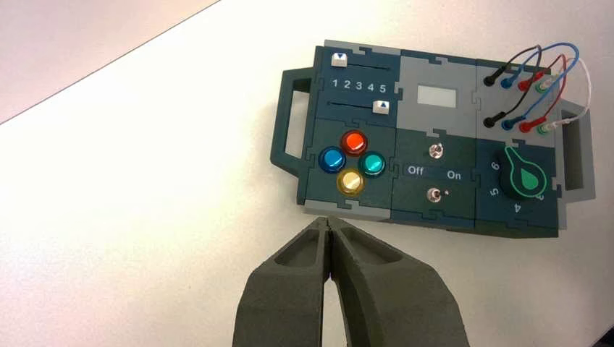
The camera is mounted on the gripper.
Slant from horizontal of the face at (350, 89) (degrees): 0
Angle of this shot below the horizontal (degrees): 79
